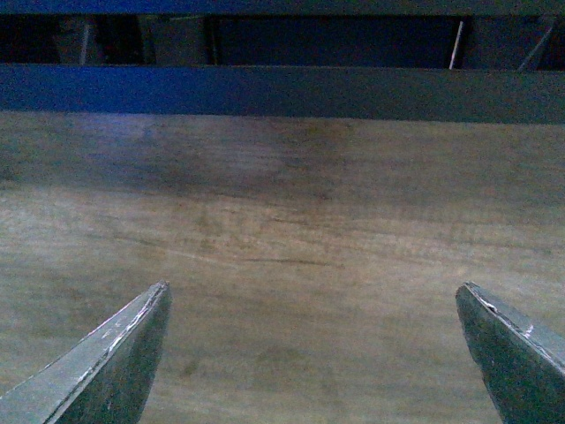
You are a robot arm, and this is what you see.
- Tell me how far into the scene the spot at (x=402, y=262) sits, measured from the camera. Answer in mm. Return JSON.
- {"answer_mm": 242}
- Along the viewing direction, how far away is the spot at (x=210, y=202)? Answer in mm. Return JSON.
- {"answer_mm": 254}
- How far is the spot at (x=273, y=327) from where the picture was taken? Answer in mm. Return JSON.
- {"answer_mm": 264}
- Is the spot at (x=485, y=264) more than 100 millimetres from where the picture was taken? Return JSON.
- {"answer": true}
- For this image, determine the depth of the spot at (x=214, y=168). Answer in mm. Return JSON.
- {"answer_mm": 254}
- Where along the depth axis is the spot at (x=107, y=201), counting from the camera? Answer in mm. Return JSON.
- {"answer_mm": 263}
